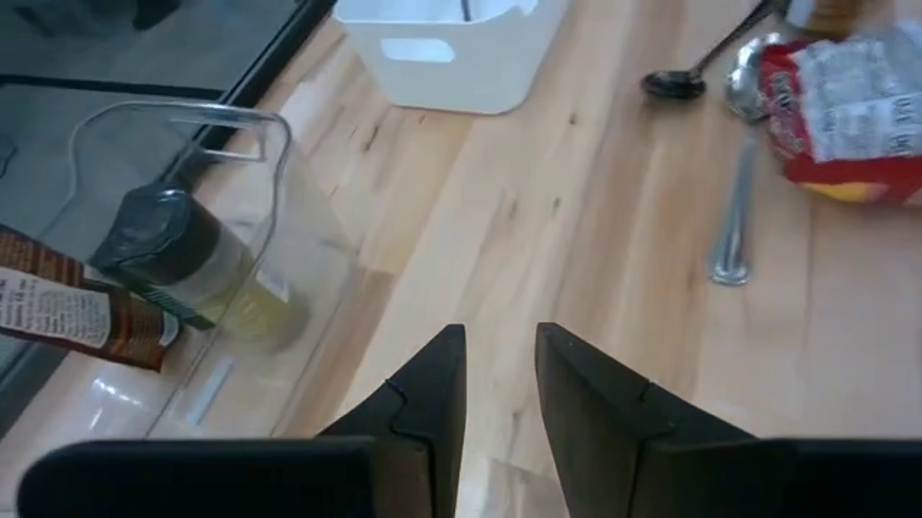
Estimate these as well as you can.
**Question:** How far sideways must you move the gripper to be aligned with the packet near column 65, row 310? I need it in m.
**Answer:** left: 0.230

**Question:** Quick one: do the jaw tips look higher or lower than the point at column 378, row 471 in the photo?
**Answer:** Higher.

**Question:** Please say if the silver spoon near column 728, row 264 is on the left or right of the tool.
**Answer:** right

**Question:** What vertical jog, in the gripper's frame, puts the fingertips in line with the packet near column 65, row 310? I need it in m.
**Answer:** down: 0.055

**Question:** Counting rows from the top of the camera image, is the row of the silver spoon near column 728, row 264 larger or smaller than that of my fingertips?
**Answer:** Smaller.

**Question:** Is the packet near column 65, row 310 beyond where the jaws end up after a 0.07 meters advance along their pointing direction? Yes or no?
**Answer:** Yes.

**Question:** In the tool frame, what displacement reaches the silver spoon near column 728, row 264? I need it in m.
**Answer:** right: 0.132, down: 0.031 and forward: 0.140

